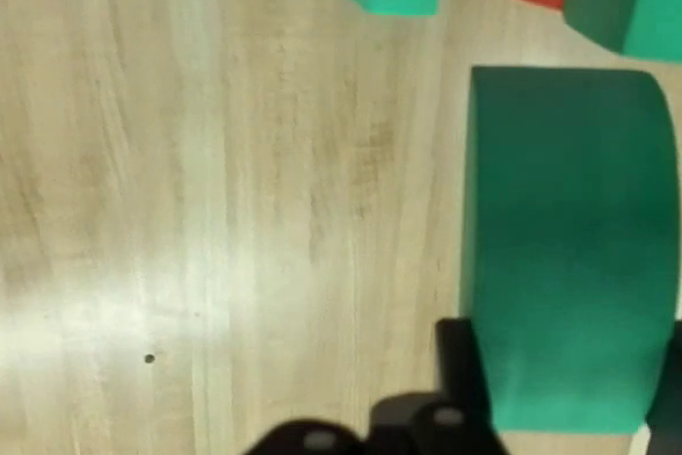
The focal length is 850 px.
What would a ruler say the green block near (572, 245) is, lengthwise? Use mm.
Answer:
approximately 77 mm
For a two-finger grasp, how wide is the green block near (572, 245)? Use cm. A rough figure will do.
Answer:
approximately 4 cm
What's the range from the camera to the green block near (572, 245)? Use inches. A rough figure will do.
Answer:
approximately 6 in
